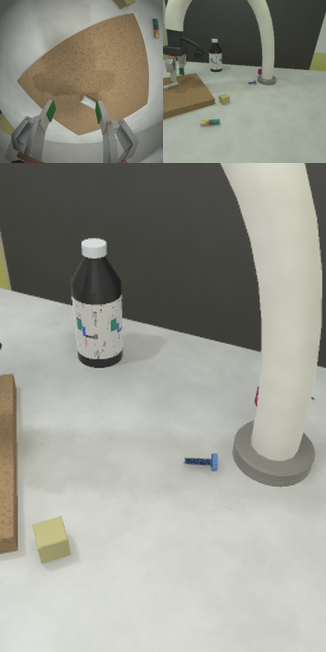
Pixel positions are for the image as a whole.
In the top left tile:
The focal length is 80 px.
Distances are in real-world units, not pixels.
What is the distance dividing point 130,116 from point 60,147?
1.186 feet

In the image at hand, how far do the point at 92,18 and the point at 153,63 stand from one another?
0.606ft

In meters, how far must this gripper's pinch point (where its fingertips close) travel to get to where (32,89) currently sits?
0.09

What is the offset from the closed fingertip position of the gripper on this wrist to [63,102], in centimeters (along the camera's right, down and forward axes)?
(-2.5, 0.6, 3.2)

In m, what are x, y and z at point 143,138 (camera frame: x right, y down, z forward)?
(0.422, 0.390, 0.304)

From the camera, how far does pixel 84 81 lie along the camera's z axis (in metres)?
0.12

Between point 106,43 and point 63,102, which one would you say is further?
point 63,102

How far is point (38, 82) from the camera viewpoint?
0.395 feet

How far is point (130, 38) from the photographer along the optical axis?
92mm

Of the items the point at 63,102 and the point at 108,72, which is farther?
the point at 63,102

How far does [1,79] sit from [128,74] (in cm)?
31.4

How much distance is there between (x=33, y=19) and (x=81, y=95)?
168 millimetres

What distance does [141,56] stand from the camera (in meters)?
0.11

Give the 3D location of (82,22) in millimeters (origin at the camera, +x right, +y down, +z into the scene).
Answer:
(2, -97, 100)

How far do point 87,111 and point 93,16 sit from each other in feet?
0.60

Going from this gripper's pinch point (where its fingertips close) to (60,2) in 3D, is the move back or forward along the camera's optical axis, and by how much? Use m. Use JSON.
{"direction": "back", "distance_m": 0.031}

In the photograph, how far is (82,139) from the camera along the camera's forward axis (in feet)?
0.93

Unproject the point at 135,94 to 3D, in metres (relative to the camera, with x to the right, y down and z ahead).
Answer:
(0.124, 0.029, 0.145)

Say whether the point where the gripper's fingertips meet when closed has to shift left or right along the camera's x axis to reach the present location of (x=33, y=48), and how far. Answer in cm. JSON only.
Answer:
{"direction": "left", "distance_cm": 7.8}

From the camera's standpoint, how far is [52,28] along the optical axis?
102 mm

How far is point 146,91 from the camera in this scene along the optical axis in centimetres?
14.5

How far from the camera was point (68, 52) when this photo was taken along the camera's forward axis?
4.01 inches

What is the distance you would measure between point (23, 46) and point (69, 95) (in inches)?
5.14

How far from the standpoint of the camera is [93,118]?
6.73 inches

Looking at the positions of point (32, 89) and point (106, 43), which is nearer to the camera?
point (106, 43)
